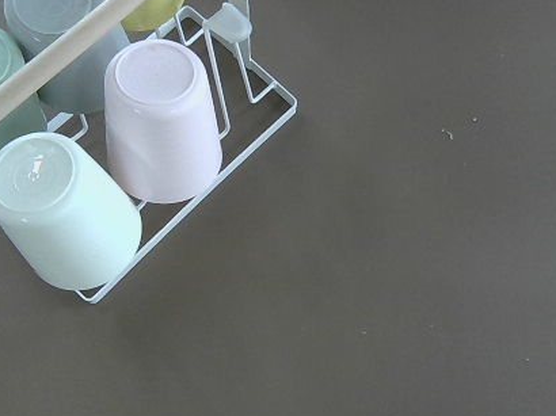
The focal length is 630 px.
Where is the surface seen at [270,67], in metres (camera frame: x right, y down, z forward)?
(-0.006, -0.119, 0.533)

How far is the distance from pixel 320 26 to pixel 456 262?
23.0 centimetres

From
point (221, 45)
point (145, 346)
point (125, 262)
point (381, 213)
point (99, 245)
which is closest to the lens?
point (99, 245)

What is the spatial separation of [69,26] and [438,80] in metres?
0.31

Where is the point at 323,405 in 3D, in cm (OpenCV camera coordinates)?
(3.3, 14.3, 45.3)

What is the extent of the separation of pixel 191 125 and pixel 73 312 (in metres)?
0.19

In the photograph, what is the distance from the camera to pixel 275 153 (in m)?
0.51

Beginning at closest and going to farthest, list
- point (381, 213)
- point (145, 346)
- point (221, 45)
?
point (145, 346) → point (381, 213) → point (221, 45)

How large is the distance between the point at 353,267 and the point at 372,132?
11.5 centimetres

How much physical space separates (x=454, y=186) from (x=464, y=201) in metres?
0.01

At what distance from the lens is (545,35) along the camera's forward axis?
0.55 meters

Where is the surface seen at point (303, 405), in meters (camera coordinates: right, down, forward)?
(0.018, 0.143, 0.452)

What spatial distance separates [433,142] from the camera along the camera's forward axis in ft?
1.70

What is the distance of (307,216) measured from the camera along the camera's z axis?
1.625 feet

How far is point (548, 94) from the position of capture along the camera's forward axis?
0.54 meters

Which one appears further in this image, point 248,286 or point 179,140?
point 248,286

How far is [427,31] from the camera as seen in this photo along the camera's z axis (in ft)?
1.80

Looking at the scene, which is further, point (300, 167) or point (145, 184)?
point (300, 167)

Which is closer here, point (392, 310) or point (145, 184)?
point (145, 184)

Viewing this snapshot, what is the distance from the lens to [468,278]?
0.49 m

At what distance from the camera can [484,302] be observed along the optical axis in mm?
481

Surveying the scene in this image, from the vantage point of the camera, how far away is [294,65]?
1.754 ft

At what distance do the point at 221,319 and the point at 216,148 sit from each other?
0.14 metres
